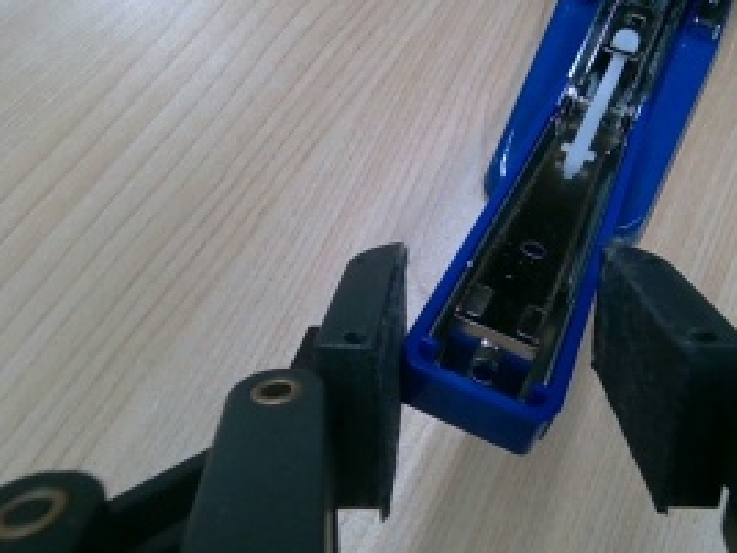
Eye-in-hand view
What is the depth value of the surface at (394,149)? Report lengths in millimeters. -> 193
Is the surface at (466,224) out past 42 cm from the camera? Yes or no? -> No.
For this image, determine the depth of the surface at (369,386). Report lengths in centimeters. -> 7.5
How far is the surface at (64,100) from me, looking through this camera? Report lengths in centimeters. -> 21.3
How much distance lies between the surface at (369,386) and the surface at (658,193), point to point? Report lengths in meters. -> 0.137
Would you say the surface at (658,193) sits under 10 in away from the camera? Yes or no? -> Yes.
